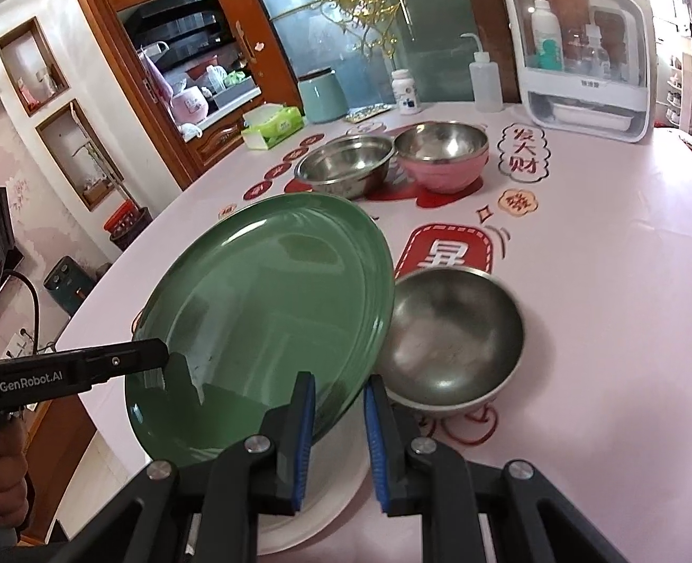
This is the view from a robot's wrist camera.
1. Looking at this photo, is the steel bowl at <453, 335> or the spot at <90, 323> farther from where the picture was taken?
the spot at <90, 323>
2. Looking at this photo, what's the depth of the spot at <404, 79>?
58.2 centimetres
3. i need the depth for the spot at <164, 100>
117.4 centimetres
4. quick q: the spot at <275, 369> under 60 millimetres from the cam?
nope
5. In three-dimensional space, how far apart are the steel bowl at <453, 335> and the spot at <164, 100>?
160.5 centimetres
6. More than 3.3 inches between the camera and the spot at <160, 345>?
yep
